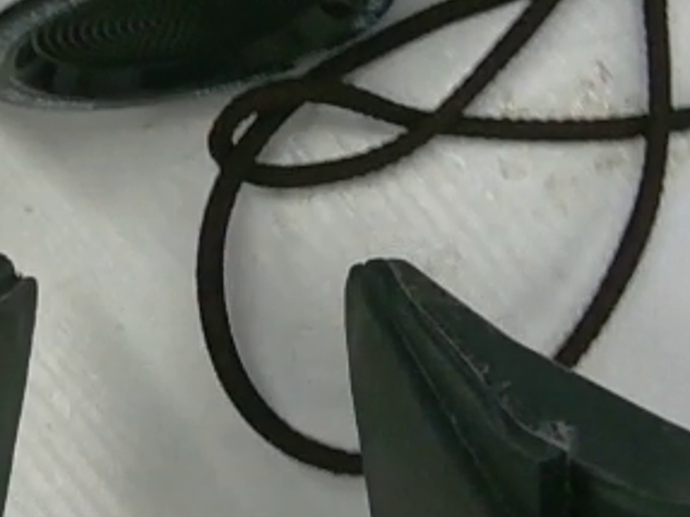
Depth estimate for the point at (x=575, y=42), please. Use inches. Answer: 8.2 inches
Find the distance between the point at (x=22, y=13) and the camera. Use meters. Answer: 0.129 meters
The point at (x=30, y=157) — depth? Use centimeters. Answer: 20.6 centimeters
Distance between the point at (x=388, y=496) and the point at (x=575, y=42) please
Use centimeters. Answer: 11.4 centimeters
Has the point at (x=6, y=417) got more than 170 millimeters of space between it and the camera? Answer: no
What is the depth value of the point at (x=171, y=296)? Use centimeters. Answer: 20.6 centimeters
